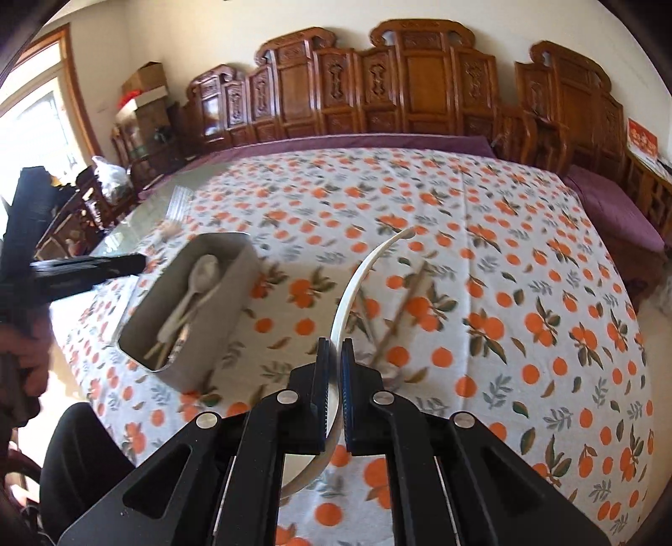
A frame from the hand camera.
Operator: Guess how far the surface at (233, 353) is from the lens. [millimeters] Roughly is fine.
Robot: 261
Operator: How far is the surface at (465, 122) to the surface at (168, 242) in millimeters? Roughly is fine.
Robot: 1272
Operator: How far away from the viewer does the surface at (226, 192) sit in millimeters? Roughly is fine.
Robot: 584
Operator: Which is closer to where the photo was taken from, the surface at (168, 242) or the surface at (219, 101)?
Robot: surface at (168, 242)
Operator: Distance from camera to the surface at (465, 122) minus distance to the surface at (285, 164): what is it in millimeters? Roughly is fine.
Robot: 285
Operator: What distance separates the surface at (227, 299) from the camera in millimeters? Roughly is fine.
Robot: 273
